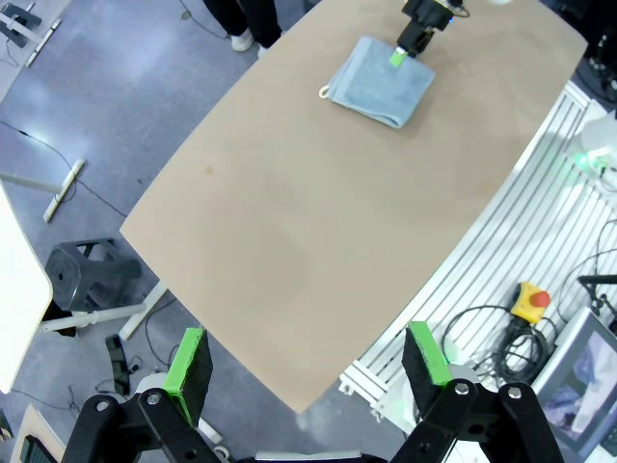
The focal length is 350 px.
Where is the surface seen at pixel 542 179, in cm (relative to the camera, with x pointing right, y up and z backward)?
(60.3, 15.0, -75.4)

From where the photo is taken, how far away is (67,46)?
203.6cm

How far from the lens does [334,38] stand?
72.2cm

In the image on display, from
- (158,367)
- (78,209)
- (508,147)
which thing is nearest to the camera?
(508,147)

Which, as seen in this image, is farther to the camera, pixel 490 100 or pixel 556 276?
pixel 556 276

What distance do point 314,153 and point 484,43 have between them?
1.627 feet

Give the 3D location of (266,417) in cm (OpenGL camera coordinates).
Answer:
(-20.8, -88.9, -158.1)

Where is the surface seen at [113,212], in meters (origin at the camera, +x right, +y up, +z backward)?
(-1.122, 0.147, -1.798)

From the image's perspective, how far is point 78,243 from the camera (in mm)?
1526

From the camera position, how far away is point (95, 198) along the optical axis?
6.002ft

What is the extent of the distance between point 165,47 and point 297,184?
178.7 cm

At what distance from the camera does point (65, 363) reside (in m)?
1.82

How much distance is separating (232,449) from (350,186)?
159.2 cm

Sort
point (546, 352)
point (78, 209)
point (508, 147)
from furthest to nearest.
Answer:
point (78, 209) > point (546, 352) > point (508, 147)

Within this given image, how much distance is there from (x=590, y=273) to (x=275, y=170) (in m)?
0.85

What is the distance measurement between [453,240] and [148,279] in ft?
5.19

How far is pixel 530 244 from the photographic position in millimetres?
750

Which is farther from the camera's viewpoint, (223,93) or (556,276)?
(223,93)

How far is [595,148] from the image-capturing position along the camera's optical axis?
2.214 feet

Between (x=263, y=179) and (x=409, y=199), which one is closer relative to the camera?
(x=409, y=199)

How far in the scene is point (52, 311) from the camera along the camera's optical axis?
1.38 meters

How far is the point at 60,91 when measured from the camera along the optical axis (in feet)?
6.52

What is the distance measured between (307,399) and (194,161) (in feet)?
1.88
